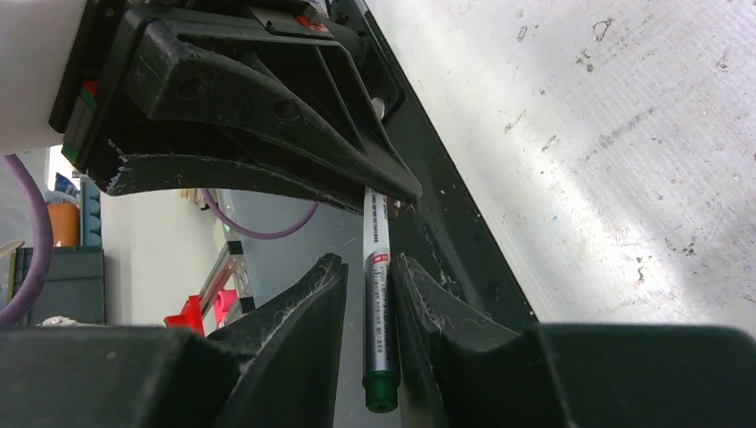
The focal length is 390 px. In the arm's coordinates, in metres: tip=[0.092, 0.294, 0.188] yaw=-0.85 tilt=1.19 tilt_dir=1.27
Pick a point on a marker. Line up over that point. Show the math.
Marker: at (382, 360)
Going straight down, the gripper lands at: (583, 246)
Gap right in the image ≈ 0.030 m, ignoring height (the point only appears left of the landing spot because of the viewpoint)
Gap up in the image ≈ -0.026 m
Image right, in the arm's axes = (cos(yaw), sin(yaw)) = (cos(-0.85), sin(-0.85)) = (0.660, -0.751)
Image up, in the arm's axes = (-sin(yaw), cos(yaw)) = (0.751, 0.660)
Move = gap right × image right + gap up × image up = 0.030 × (0.660, -0.751) + (-0.026) × (0.751, 0.660) = (0.000, -0.040) m
Target = tip + move = (0.092, 0.294) + (0.000, -0.040) = (0.092, 0.254) m
Distance to move = √(0.000² + (-0.040)²) = 0.040 m
Lined up before moving (within 0.02 m)? 0.040 ≥ 0.02, so no
